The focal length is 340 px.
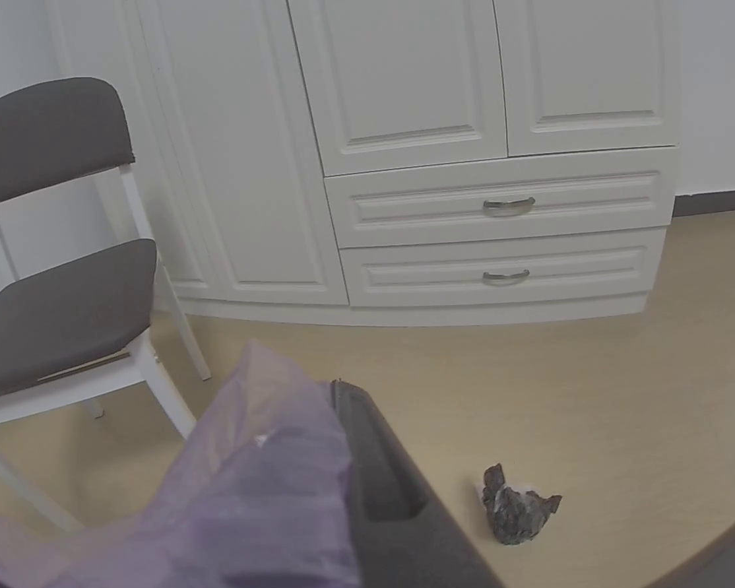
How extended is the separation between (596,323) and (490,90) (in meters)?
0.645

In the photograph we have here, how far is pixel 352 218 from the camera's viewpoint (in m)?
0.773

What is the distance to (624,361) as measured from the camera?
2.347 ft

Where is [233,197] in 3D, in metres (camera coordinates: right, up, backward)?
(-0.338, 0.235, -0.797)

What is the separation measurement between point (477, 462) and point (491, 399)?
0.498ft

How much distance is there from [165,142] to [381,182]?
57.8cm

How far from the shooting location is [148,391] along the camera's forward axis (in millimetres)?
838

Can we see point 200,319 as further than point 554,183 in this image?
Yes

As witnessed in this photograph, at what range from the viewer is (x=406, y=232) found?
0.772m

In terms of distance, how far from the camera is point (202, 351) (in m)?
0.971

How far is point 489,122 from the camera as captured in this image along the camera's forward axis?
602 mm

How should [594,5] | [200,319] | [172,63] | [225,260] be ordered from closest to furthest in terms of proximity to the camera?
[594,5] → [172,63] → [225,260] → [200,319]

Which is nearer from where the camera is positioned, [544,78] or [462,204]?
[544,78]

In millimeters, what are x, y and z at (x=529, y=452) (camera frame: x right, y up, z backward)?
(302, -304, -613)

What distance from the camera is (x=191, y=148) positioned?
2.401ft

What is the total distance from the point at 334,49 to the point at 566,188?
0.557m

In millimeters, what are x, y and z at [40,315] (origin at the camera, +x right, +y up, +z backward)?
(-479, -61, -381)

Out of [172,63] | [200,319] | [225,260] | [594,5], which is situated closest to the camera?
[594,5]

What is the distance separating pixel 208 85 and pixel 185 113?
0.334 ft

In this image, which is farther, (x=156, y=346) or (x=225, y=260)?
(x=156, y=346)

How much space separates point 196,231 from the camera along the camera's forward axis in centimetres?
88.5

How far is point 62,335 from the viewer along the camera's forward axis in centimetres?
34.1

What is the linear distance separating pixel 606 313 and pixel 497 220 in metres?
0.423
